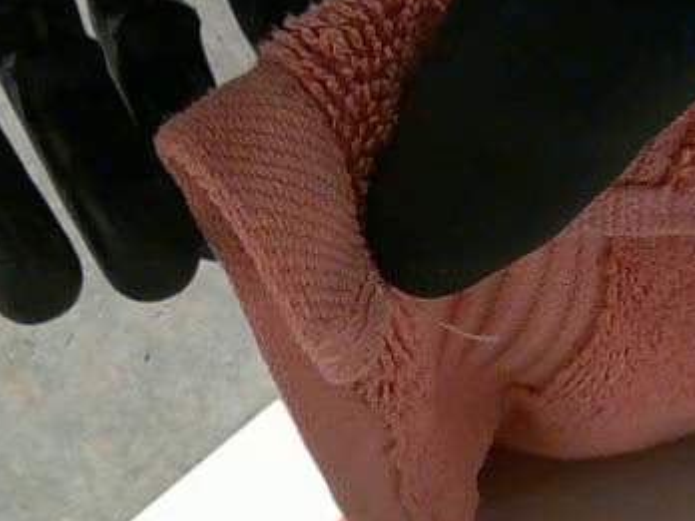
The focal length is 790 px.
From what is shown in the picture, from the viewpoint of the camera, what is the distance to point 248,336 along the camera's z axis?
0.674 meters

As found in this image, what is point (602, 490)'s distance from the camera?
31.2 centimetres

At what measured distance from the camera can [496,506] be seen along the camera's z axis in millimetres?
340

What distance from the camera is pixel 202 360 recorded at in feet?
2.161

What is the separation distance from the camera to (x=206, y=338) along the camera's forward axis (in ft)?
2.165

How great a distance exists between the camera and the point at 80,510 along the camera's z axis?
62.0 centimetres

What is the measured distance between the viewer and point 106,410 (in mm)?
629
